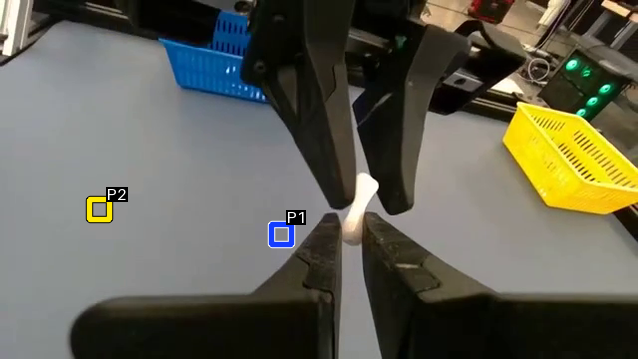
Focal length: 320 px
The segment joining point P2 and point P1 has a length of 0.136 metres.
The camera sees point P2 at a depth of 0.237 metres.
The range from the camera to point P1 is 0.261 metres.
